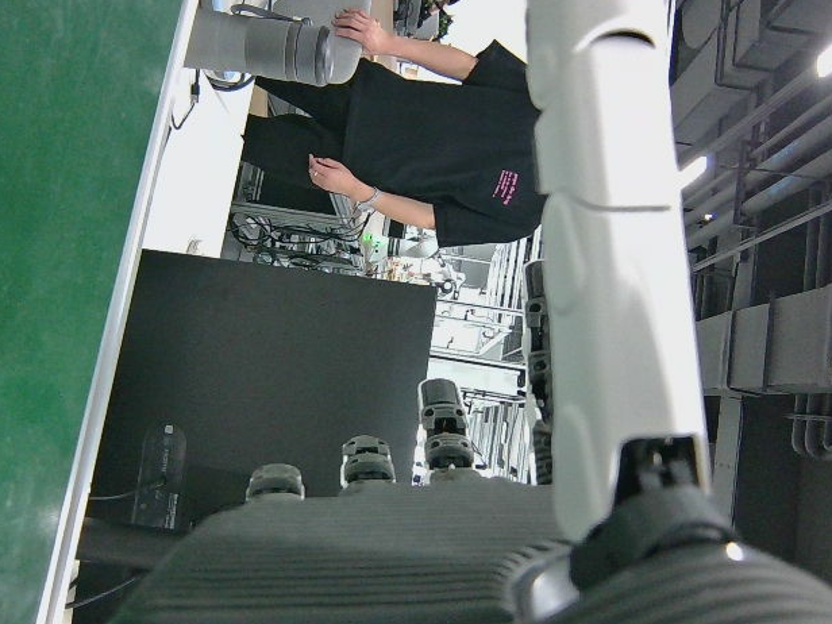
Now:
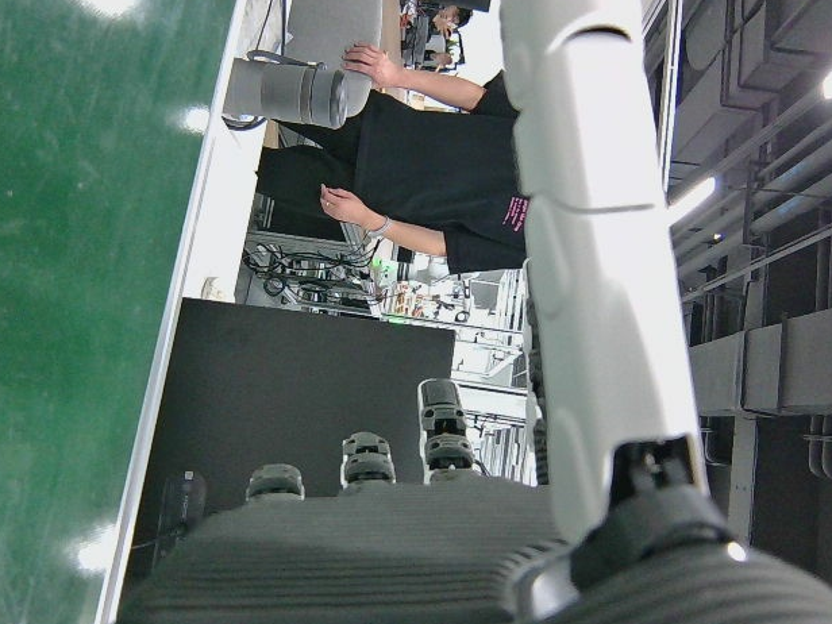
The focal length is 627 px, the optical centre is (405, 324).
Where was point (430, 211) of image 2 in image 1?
[419, 182]
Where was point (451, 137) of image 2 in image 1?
[442, 107]
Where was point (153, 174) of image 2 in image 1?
[112, 79]
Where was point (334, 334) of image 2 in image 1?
[319, 295]
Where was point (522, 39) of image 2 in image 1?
moved
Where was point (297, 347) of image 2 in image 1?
[278, 302]
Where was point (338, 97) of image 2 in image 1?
[323, 54]
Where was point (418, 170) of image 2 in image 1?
[408, 141]
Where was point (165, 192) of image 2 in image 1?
[126, 102]
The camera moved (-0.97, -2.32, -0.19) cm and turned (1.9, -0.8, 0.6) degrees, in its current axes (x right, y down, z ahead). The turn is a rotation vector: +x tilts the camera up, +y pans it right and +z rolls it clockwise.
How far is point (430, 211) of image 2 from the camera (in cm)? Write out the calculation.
In image 1: (419, 182)
Lens distortion: small
Without the rotation = (419, 182) rotated by (-1.9, 0.8, -0.6) degrees = (426, 203)
Disparity in y = 203 - 211 = -8 px, too small to triangulate
Estimated depth ~ 187.9 cm
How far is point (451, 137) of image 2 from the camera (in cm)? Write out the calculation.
In image 1: (442, 107)
Lens distortion: small
Without the rotation = (442, 107) rotated by (-1.9, 0.8, -0.6) degrees = (448, 129)
Disparity in y = 129 - 137 = -8 px, too small to triangulate
Estimated depth ~ 186.3 cm
